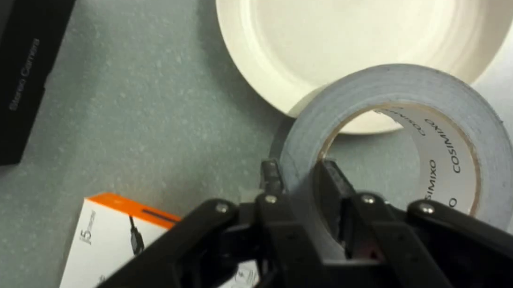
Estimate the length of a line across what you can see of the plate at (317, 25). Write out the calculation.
Real span: about 23.1 cm
Edges: (225, 44), (501, 44)
Apparent span = 501 - 225 = 276 px
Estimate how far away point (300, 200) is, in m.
0.17
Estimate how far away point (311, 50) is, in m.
0.33
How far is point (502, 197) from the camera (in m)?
0.17
